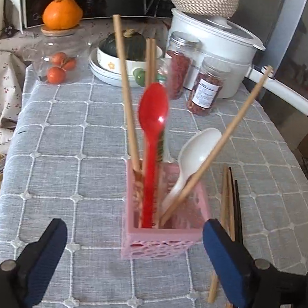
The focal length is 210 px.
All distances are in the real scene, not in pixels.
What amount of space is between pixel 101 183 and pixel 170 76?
264mm

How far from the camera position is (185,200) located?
0.21m

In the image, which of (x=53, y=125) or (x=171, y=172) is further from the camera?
(x=53, y=125)

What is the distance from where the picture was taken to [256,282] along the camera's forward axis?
66 mm

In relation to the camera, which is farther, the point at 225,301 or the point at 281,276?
the point at 225,301

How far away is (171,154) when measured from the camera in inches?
13.94

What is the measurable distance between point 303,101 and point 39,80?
0.65m

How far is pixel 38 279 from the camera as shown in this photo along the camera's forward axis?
6.5cm

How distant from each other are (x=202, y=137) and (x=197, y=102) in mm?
259

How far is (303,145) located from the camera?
102.3cm

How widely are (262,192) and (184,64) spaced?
287mm

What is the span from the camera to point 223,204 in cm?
30.6

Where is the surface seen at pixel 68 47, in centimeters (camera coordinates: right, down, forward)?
(-18.2, -24.0, 40.1)

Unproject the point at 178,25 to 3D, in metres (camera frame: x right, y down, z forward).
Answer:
(0.061, -0.288, 0.412)

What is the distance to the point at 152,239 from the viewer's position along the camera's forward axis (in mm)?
177

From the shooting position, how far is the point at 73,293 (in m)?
0.18

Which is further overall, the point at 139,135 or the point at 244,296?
the point at 139,135
